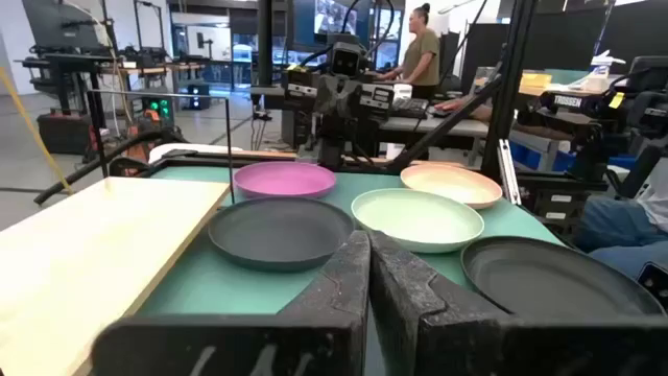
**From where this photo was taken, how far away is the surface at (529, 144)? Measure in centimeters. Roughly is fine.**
around 236 centimeters

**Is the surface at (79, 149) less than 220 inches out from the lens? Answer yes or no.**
yes

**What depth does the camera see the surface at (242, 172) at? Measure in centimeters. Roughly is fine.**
around 64 centimeters

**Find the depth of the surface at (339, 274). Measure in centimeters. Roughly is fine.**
around 7 centimeters

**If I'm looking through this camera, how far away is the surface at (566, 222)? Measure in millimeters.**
around 793 millimeters

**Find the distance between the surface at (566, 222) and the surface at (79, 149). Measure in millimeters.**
around 3974 millimeters

